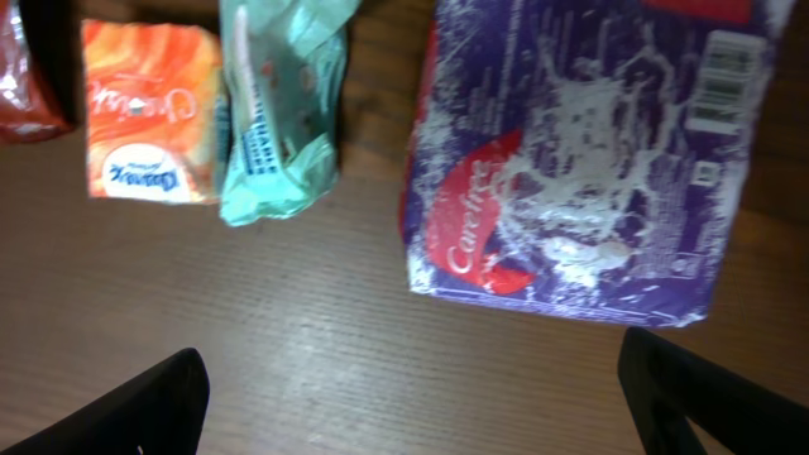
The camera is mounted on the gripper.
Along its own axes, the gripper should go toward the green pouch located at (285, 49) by 46 millimetres to the left and 67 millimetres up.
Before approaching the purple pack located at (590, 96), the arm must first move 63 millimetres to the right and 54 millimetres up.
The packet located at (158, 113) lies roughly 145 millimetres from the fingertips.
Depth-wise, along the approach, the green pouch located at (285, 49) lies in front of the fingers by 102 millimetres.
